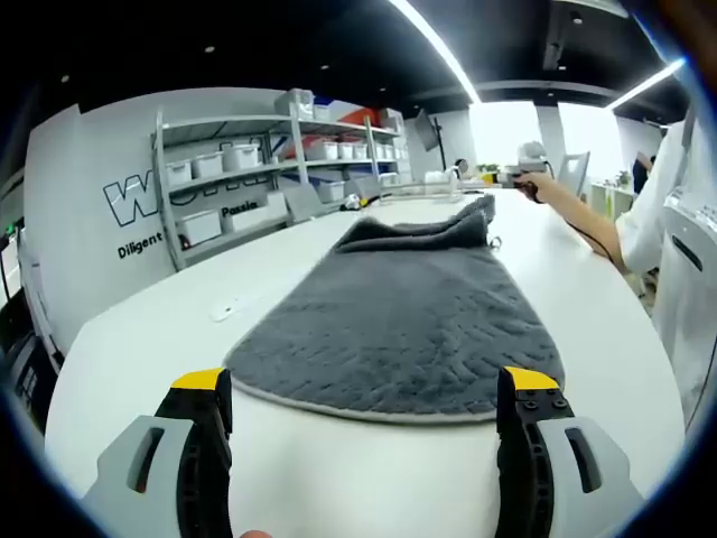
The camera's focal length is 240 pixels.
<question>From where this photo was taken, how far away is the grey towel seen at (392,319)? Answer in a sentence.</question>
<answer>It's roughly 9.8 inches from the lens.</answer>
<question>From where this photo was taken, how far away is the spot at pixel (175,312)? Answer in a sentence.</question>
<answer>It's roughly 14.3 inches from the lens.</answer>
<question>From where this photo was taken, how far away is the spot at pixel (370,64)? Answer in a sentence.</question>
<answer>It's roughly 107.9 inches from the lens.</answer>
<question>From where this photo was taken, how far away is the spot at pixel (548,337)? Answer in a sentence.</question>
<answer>It's roughly 6.4 inches from the lens.</answer>
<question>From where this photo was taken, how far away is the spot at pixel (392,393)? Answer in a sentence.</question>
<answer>It's roughly 6.1 inches from the lens.</answer>
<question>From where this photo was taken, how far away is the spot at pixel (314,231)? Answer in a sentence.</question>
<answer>It's roughly 34.9 inches from the lens.</answer>
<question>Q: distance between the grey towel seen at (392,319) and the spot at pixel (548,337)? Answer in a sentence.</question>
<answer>They're about 6.5 inches apart.</answer>
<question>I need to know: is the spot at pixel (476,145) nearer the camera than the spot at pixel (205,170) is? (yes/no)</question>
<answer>no</answer>
